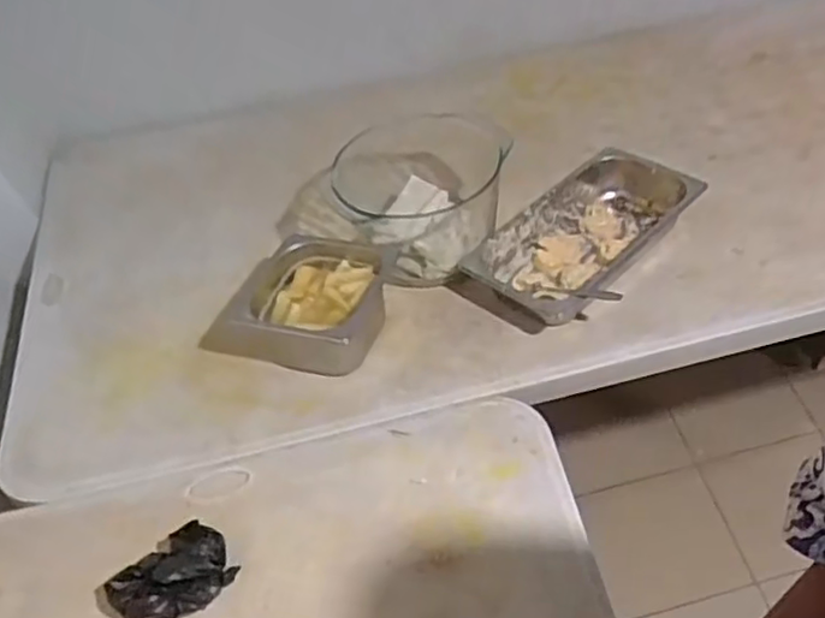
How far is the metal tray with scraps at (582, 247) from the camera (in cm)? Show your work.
Edge pixels: (510, 301), (678, 171)
Physical size ≈ 29.0 cm
Apparent size = √((678 − 510)² + (301 − 171)²) = 212 px
Focal length ≈ 760 px
Depth = focal length × physical size ÷ apparent size = 760 × 29.0 ÷ 212 = 104.0 cm
